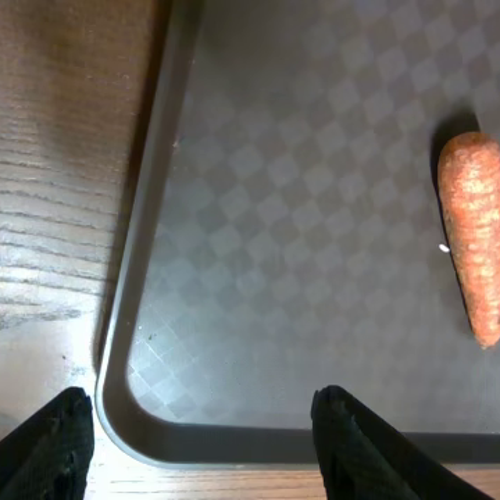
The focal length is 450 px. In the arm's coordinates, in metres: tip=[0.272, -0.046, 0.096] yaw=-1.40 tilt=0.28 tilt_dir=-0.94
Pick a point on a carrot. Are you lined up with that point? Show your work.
Carrot: at (471, 175)
Spot straight below the gripper: (136, 254)
Error right in the image ≈ 0.139 m
Error up in the image ≈ 0.033 m
Image right, in the arm's axes = (cos(yaw), sin(yaw)) = (cos(-1.40), sin(-1.40)) = (0.170, -0.985)
Image up, in the arm's axes = (-sin(yaw), cos(yaw)) = (0.985, 0.170)
Move = error right · image right + error up · image up = 0.139 · (0.170, -0.985) + 0.033 · (0.985, 0.170) = (0.056, -0.131) m
Goal = tip + move = (0.272, -0.046) + (0.056, -0.131) = (0.328, -0.177) m
Length of the move = √(0.056² + (-0.131)²) = 0.142 m
Lined up (within 0.02 m)? 0.142 ≥ 0.02, so no
